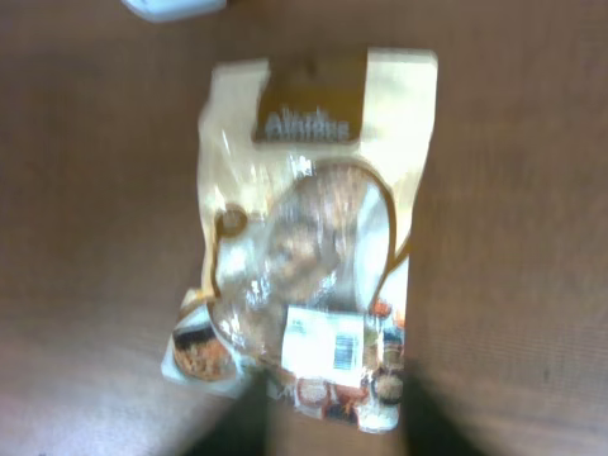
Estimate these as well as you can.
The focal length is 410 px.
Question: From this vantage point, how far off is the point at [84, 186]? Use millimetres. Just the number.
Answer: 374

Question: Distance of the point at [84, 186] relative to the point at [324, 247]? Use millimetres. Just the number.
Answer: 243

Question: the depth at the point at [229, 66]? Use millimetres. Just the number.
Answer: 323

